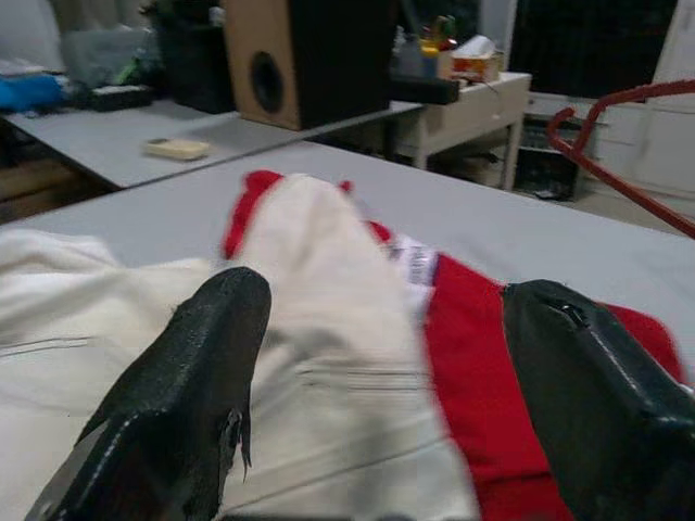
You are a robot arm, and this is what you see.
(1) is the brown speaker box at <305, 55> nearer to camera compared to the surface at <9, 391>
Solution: no
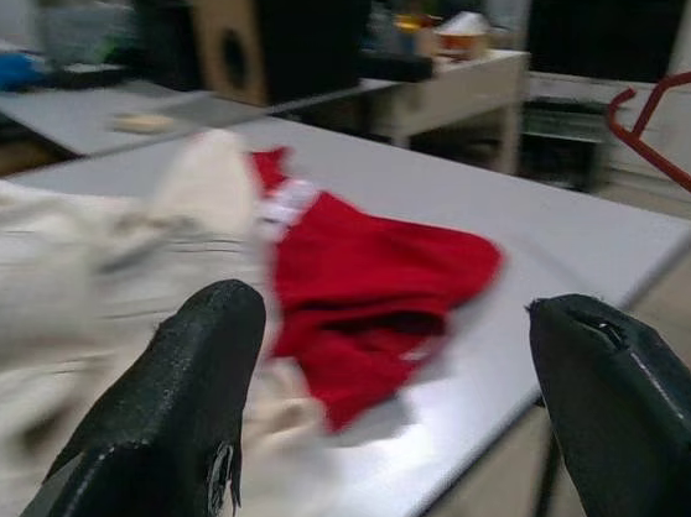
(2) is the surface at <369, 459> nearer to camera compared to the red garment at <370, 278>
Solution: yes
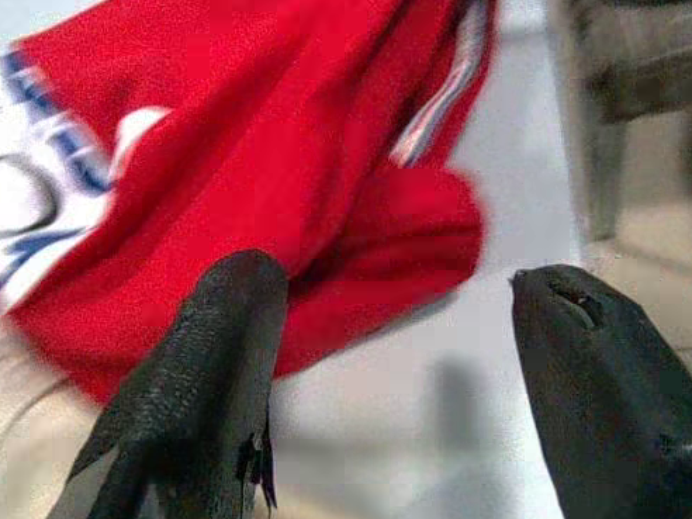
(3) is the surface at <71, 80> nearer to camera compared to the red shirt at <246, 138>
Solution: no
